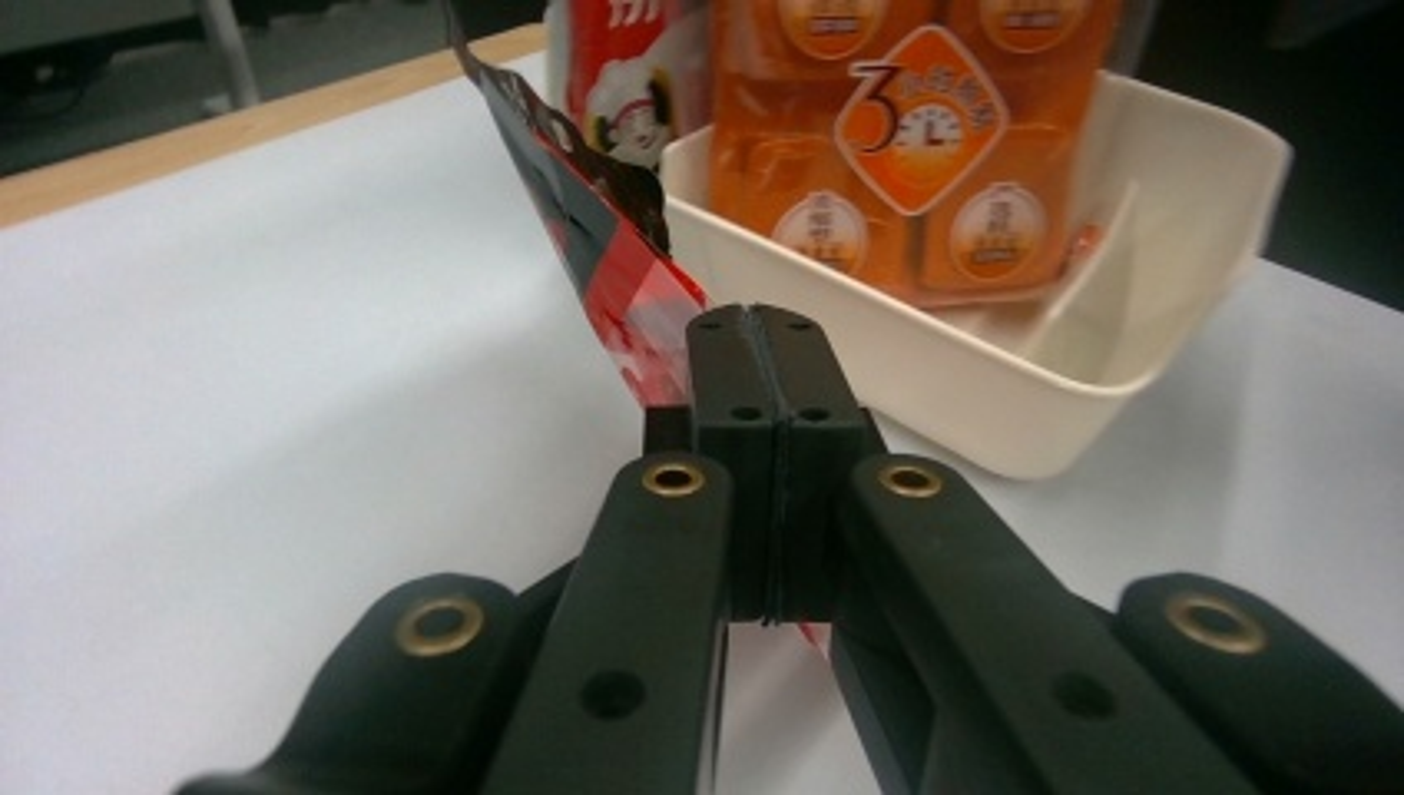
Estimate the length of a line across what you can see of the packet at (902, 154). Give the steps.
Real span ≈ 13.2 cm
Edges: (713, 154), (1074, 154)
Span in the image = 1074 − 713 = 361 px
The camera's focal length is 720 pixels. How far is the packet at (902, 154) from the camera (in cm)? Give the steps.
Depth = focal length × real span / span in the image = 720 × 13.2 / 361 = 26.3 cm
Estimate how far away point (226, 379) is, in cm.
23.1
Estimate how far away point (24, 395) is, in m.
0.217
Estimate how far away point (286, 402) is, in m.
0.228
